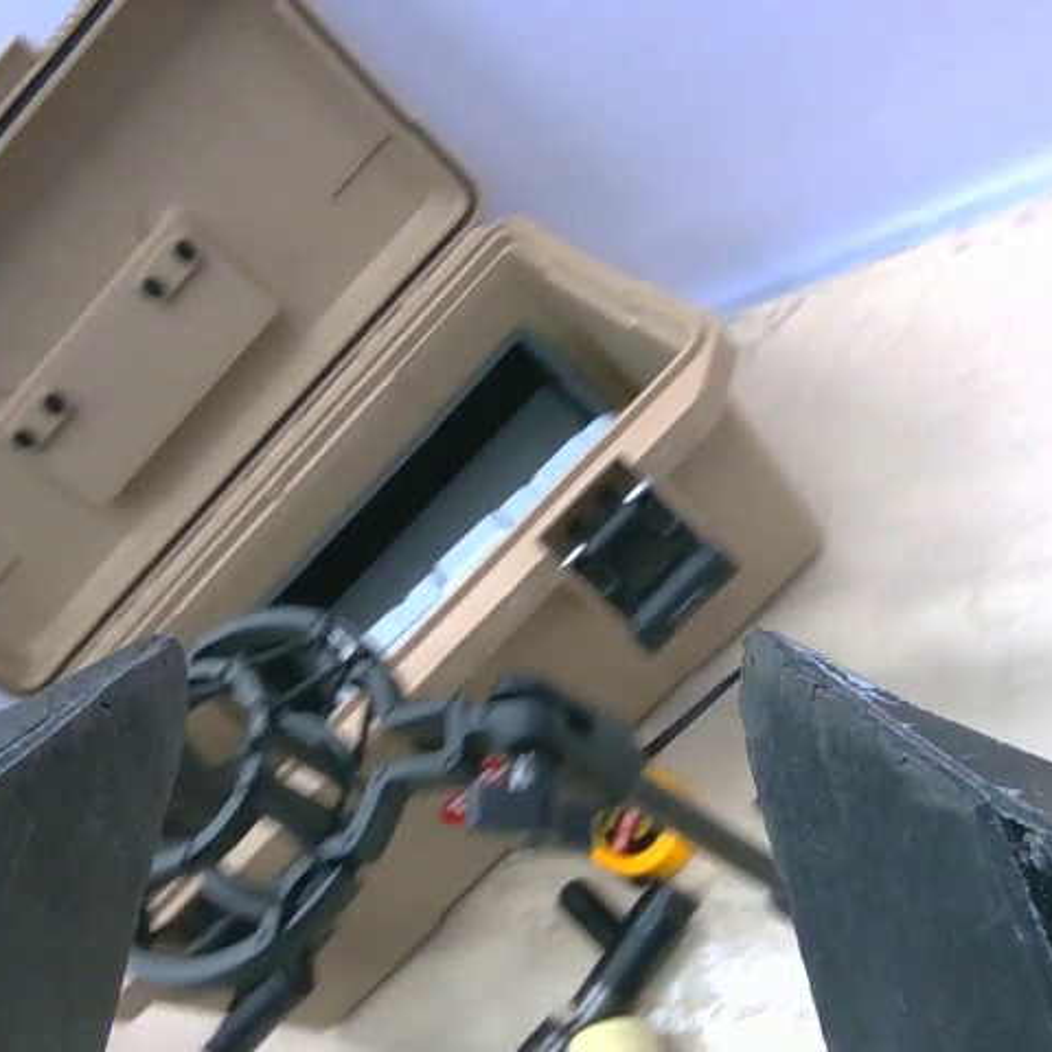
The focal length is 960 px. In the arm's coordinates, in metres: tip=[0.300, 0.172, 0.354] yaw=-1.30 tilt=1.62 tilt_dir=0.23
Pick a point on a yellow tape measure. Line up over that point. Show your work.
Yellow tape measure: at (636, 849)
Going straight down, the gripper lands: below the image
Error right in the image ≈ -0.137 m
Error up in the image ≈ 0.151 m
Image right, in the arm's axes = (cos(yaw), sin(yaw)) = (cos(-1.30), sin(-1.30)) = (0.267, -0.964)
Image up, in the arm's axes = (-sin(yaw), cos(yaw)) = (0.964, 0.267)
Move = error right · image right + error up · image up = -0.137 · (0.267, -0.964) + 0.151 · (0.964, 0.267) = (0.109, 0.172) m
Target = tip + move = (0.300, 0.172) + (0.109, 0.172) = (0.409, 0.344) m
Length of the move = √(0.109² + 0.172²) = 0.204 m
Lined up already (within 0.02 m)? 0.204 ≥ 0.02, so no
